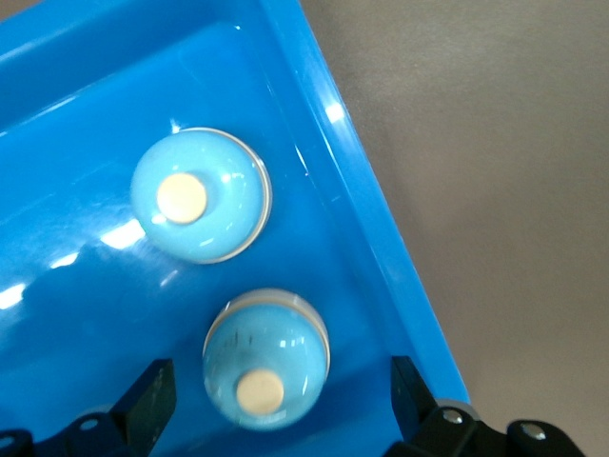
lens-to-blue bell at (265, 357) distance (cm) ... 15.5
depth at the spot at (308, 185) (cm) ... 18.6
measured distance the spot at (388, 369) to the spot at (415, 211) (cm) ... 8.6
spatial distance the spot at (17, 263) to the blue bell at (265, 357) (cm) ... 14.3
